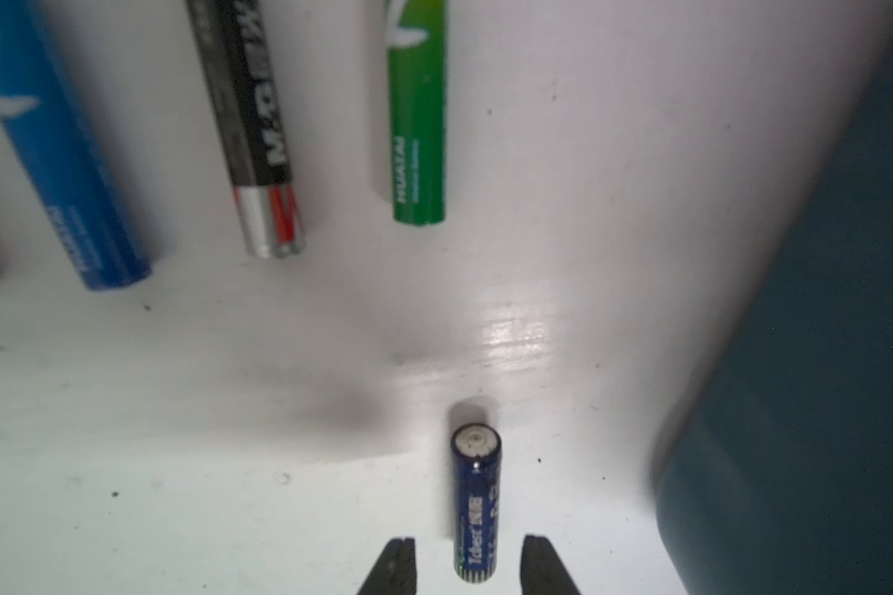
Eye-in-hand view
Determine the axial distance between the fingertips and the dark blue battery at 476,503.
14 mm ahead.

